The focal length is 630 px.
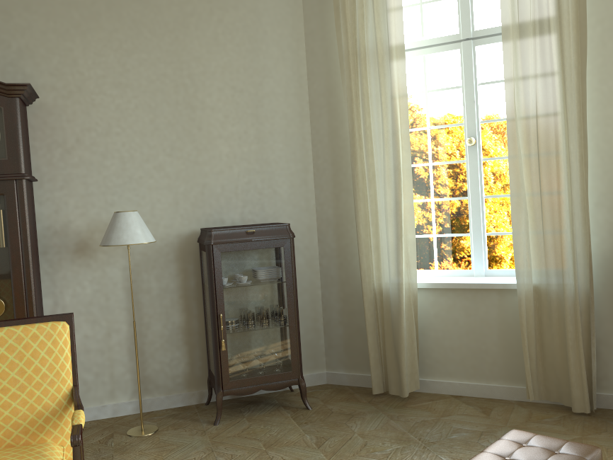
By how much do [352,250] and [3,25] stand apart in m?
3.08

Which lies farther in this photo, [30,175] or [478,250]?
[478,250]

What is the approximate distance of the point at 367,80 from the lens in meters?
4.77

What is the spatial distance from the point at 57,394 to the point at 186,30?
3.06m

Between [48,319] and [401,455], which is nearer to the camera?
[48,319]

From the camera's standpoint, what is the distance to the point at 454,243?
5.01 meters

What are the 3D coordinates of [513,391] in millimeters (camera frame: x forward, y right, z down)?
(4548, 1500, 1171)

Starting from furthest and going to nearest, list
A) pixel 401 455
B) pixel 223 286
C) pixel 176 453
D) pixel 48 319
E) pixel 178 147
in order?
pixel 178 147 > pixel 223 286 > pixel 176 453 > pixel 401 455 > pixel 48 319

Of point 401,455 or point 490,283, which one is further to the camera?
point 490,283

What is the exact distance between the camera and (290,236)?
15.0 ft

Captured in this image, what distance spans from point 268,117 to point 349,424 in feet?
8.05

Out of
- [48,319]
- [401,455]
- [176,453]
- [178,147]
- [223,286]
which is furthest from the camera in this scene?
[178,147]

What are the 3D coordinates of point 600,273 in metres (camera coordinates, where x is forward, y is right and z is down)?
(4.24, 1.99, 0.29)

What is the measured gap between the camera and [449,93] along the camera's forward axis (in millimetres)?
4942

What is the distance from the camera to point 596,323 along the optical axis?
4272 mm

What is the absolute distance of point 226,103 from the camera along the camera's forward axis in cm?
498

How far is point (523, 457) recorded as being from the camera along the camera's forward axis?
7.51ft

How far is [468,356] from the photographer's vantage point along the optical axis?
4.70 metres

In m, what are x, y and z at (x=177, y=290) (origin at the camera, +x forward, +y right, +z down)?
(4.90, -1.01, 0.47)

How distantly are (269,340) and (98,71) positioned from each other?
7.76 feet

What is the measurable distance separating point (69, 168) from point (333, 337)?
8.07ft

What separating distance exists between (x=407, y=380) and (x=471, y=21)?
2771 millimetres

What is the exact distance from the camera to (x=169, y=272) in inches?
192
